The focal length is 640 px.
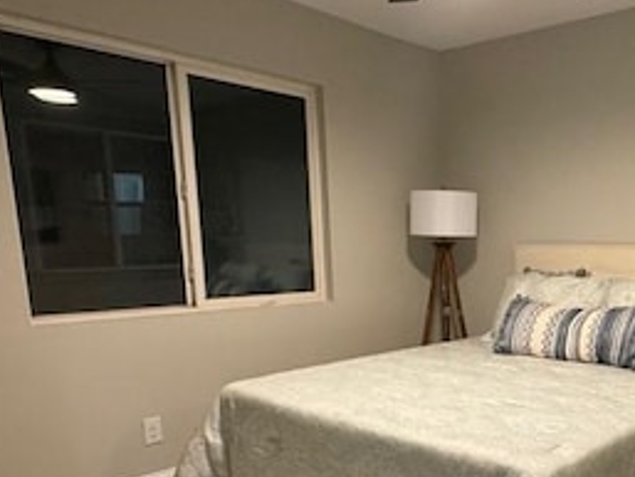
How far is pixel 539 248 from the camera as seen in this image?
12.2 feet

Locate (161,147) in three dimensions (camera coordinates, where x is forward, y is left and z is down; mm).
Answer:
(3520, 668, -386)

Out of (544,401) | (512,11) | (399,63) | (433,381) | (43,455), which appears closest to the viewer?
(544,401)

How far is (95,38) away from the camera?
3.29 meters

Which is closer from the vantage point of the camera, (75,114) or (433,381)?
(433,381)

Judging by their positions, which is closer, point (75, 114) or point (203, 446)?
point (203, 446)

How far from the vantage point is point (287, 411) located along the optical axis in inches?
87.8

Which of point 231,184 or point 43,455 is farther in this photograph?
point 231,184

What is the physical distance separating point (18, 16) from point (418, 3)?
69.9 inches

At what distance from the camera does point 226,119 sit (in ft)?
12.2

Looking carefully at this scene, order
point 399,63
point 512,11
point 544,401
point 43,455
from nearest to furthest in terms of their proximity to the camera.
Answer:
point 544,401 < point 43,455 < point 512,11 < point 399,63

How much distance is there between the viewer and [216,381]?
139 inches

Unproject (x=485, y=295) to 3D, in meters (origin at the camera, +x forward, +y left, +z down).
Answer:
(4.20, -1.13, 0.37)

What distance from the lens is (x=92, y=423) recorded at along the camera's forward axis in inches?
124

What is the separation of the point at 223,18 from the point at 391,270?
163 centimetres

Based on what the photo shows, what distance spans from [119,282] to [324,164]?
1.29m

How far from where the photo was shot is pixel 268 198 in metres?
3.89

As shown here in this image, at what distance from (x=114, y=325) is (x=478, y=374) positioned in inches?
65.6

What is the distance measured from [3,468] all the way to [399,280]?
2.33 m

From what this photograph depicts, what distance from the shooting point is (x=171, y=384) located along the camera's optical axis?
133 inches

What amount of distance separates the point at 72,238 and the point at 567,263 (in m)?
2.45

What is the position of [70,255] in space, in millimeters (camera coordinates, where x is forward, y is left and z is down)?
(3225, 1004, 122)

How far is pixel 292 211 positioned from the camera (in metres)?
3.94
